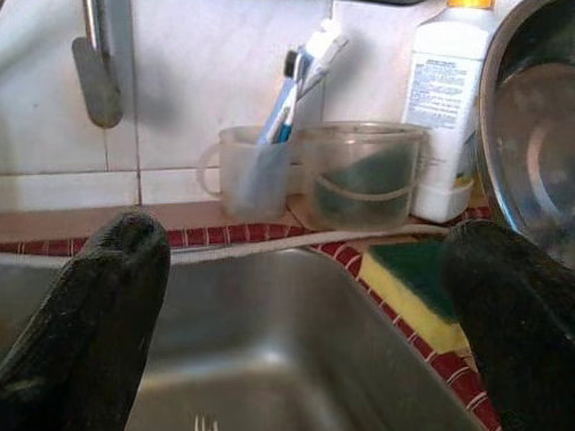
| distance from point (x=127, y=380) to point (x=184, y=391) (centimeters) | 39 |
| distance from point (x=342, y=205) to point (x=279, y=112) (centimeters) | 10 |
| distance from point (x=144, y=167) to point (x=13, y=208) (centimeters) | 12 |
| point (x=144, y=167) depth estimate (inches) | 18 |
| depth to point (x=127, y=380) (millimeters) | 77 |
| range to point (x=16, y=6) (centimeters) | 36 |
